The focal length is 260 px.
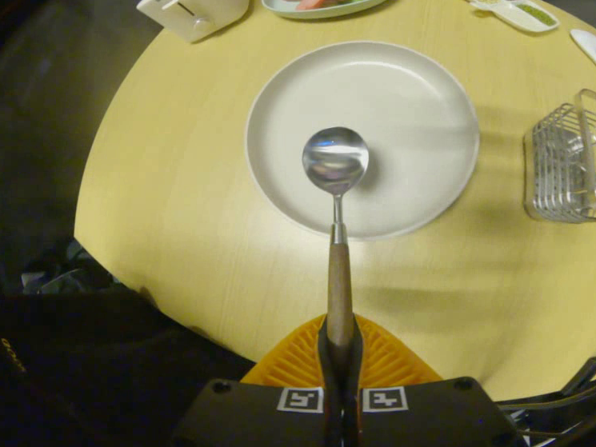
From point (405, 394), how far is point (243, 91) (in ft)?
1.129

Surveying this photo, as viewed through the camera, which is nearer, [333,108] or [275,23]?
[333,108]

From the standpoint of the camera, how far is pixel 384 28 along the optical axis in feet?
0.733

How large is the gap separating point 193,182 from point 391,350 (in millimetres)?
280

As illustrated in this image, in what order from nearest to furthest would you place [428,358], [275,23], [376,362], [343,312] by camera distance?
[376,362] → [343,312] → [428,358] → [275,23]

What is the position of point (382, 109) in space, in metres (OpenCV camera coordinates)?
(0.077, -0.125, 0.219)

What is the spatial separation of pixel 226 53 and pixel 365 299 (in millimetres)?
413

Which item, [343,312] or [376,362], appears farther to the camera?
[343,312]

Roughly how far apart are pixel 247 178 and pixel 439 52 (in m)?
0.272

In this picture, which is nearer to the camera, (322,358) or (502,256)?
(322,358)

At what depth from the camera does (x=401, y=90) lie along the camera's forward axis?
0.694 ft

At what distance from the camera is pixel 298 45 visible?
0.854 feet

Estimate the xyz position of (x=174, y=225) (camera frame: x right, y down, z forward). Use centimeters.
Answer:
(-15.1, 0.3, 29.6)

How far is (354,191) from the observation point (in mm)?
227

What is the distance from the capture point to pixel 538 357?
150mm

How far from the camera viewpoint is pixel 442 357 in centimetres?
19.1

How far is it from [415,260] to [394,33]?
303 mm

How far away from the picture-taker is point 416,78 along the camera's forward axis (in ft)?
0.669

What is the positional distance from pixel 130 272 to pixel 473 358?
44.4cm

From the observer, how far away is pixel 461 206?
19.6cm

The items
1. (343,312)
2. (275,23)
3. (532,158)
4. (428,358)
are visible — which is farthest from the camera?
(275,23)

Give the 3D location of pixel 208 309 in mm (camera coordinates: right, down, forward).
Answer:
(-106, 112, 275)

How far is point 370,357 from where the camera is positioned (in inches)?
3.68
